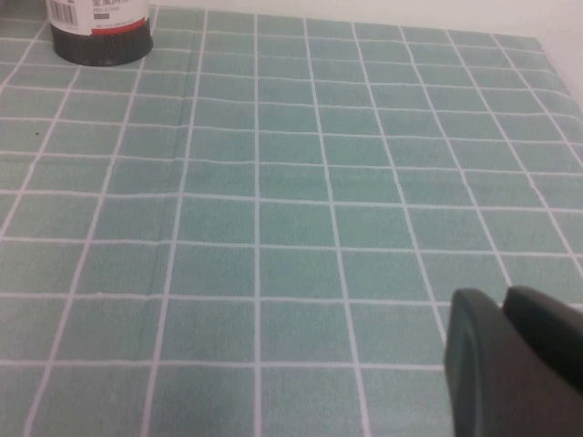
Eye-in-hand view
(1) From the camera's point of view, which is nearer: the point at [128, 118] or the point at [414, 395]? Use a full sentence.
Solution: In the depth comparison of the point at [128, 118] and the point at [414, 395], the closer one is the point at [414, 395].
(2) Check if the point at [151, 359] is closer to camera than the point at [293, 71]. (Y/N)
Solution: Y
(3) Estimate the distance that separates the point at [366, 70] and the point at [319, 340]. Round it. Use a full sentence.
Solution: The segment joining the point at [366, 70] and the point at [319, 340] has a length of 32 centimeters.
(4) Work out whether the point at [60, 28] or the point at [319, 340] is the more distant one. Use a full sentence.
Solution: Of the point at [60, 28] and the point at [319, 340], the one with the larger depth is the point at [60, 28].
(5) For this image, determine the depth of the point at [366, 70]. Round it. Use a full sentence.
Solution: The point at [366, 70] lies at roughly 52 centimeters from the camera.
